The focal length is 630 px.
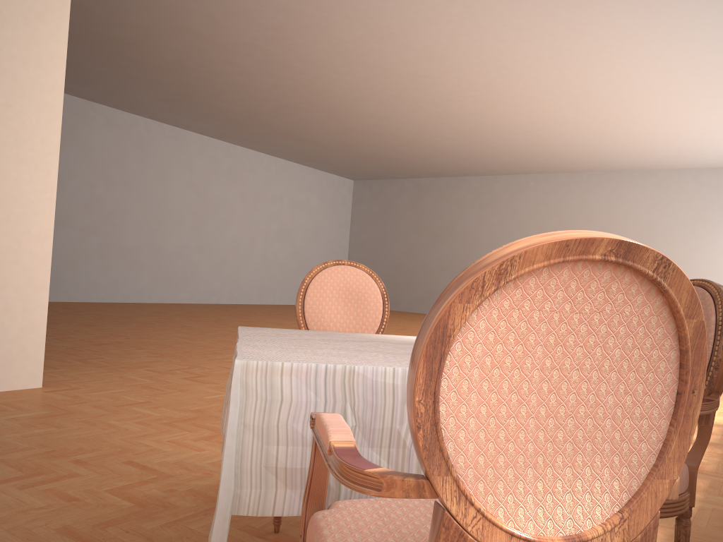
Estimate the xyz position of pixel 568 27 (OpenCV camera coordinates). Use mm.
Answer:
(2446, -2961, 7390)

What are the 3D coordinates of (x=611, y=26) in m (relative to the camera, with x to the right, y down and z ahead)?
(2.90, -2.93, 7.27)

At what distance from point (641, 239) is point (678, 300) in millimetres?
15715

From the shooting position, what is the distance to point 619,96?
32.0ft

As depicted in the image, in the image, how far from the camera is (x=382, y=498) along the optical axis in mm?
1221

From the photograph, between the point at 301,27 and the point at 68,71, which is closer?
the point at 301,27

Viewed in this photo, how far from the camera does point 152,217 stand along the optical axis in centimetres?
1380

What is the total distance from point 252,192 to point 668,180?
1021cm

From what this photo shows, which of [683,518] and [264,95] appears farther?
[264,95]

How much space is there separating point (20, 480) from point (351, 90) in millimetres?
9069

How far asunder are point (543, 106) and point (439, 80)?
2.13 m

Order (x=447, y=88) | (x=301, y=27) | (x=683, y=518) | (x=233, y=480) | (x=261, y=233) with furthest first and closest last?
(x=261, y=233) > (x=447, y=88) > (x=301, y=27) > (x=683, y=518) > (x=233, y=480)

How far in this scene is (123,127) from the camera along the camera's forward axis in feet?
42.9

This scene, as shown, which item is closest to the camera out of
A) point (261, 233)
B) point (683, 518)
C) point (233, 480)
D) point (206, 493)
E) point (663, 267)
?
point (663, 267)

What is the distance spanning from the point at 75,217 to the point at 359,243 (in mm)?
9285

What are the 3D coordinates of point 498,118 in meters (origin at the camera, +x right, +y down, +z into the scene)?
(2.52, -2.95, 11.55)

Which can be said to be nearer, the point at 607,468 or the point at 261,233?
the point at 607,468

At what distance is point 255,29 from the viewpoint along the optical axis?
8.15m

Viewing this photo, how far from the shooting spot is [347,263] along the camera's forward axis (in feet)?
8.51

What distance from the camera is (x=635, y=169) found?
1507cm

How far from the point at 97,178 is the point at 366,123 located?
5.56 metres

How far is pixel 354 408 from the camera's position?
1.27 metres

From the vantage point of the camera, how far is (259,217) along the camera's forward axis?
1655 cm
